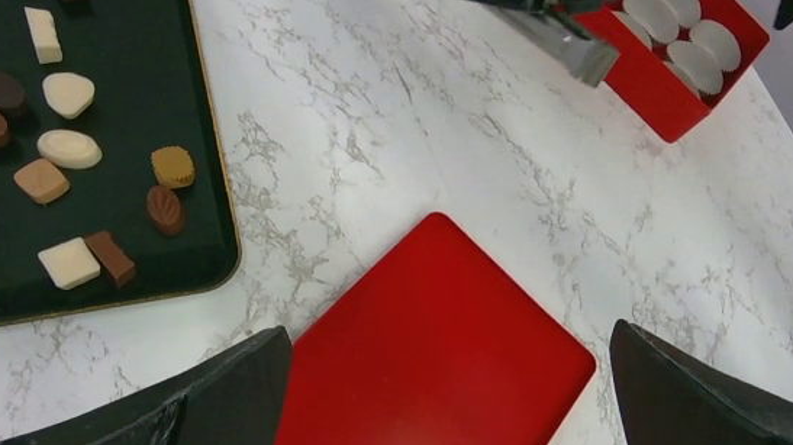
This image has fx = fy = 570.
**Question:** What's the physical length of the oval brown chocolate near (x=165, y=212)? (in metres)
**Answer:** 0.038 m

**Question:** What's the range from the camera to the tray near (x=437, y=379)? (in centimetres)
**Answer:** 45.0 cm

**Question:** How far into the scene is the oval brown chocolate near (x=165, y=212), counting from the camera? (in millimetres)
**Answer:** 407 mm

